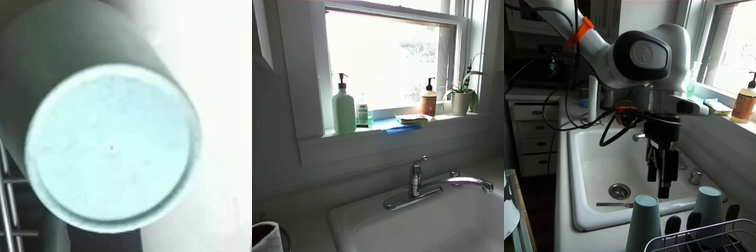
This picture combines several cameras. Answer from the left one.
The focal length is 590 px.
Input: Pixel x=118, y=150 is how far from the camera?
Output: approximately 19 centimeters
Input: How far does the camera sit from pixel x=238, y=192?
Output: approximately 35 centimeters
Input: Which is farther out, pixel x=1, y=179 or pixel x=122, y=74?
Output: pixel x=1, y=179
